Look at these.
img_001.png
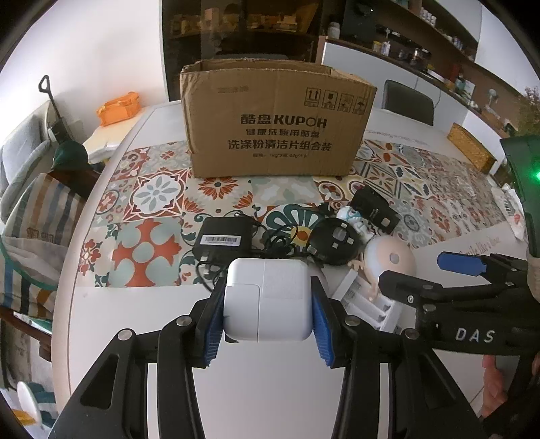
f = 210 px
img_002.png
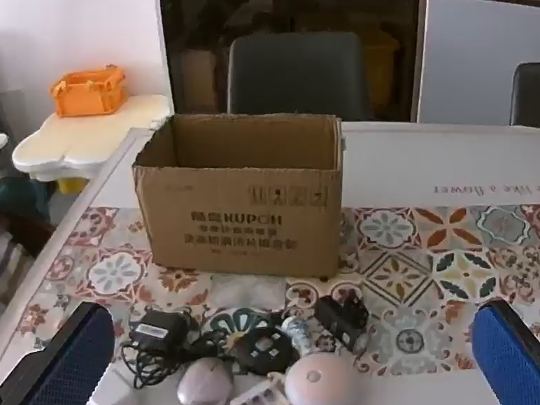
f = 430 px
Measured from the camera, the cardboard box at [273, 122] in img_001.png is 216 mm away.
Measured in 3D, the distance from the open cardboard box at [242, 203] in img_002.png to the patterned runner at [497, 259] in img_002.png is 347 mm.
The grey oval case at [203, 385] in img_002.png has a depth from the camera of 363 mm.
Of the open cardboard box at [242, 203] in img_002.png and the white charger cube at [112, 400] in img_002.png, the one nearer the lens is the white charger cube.
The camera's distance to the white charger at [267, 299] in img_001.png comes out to 93 mm.
